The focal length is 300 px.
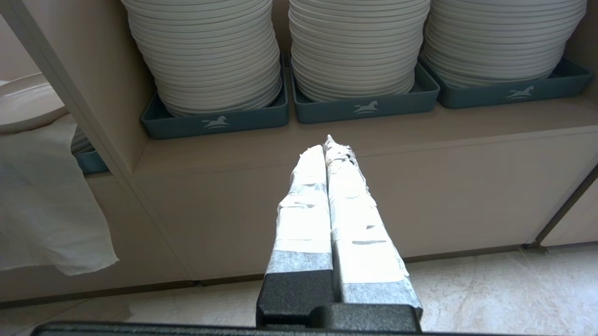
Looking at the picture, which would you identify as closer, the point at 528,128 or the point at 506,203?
the point at 528,128

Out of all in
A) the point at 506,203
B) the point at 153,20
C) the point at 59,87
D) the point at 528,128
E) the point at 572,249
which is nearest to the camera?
the point at 59,87

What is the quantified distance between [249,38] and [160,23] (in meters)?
0.128

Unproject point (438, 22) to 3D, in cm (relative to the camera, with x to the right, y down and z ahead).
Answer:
(23.8, -25.5, 51.1)

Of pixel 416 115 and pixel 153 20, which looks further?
pixel 416 115

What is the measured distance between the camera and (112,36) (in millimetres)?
461

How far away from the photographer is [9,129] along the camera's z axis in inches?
17.19

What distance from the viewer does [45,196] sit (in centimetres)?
47.5

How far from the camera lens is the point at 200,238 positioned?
1.976 ft

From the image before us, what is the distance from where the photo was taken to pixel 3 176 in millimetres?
457

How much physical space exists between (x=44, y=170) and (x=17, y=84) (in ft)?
0.804

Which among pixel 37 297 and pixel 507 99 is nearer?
pixel 507 99

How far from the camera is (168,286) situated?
2.441ft

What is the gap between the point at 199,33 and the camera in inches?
17.01

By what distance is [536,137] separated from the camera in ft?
1.612

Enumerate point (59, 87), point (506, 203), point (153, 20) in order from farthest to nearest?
point (506, 203), point (153, 20), point (59, 87)

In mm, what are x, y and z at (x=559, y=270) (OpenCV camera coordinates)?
(628, 245, 718)

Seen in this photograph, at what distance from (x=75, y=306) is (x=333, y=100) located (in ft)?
2.657

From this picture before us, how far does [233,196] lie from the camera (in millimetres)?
526

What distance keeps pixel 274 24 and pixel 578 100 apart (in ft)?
1.906

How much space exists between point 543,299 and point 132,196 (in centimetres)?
89.4

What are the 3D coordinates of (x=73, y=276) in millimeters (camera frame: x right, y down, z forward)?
(-520, 244, 678)

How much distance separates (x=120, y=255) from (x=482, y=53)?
2.607ft
